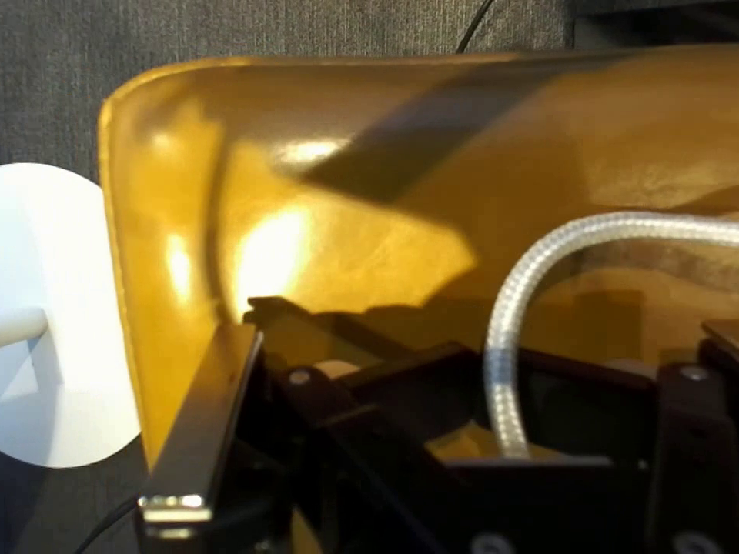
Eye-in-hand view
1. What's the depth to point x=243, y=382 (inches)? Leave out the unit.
4.6
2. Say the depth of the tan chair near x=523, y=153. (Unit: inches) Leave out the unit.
6.2
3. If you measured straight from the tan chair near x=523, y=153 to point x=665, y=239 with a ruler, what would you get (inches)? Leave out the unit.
1.8
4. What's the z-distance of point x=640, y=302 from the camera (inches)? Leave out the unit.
6.2
